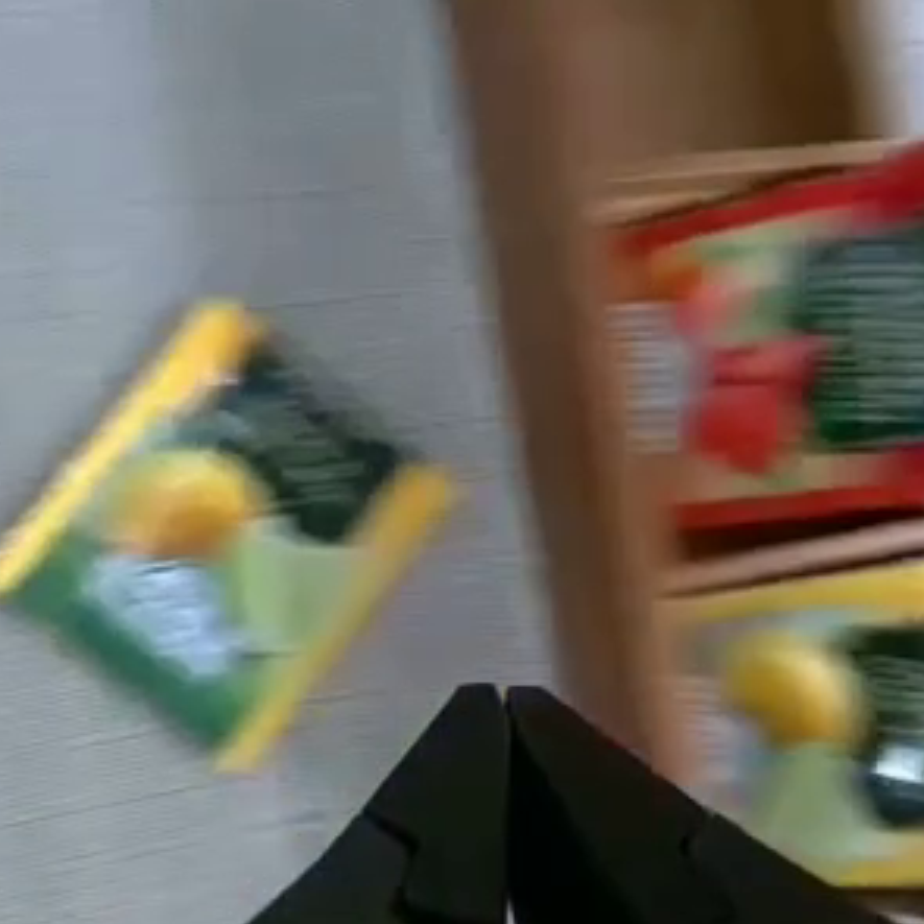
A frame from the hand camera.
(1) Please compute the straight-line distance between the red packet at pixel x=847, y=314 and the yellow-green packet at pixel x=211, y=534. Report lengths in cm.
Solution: 13.5
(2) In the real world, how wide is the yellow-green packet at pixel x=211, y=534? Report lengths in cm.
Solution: 7.0
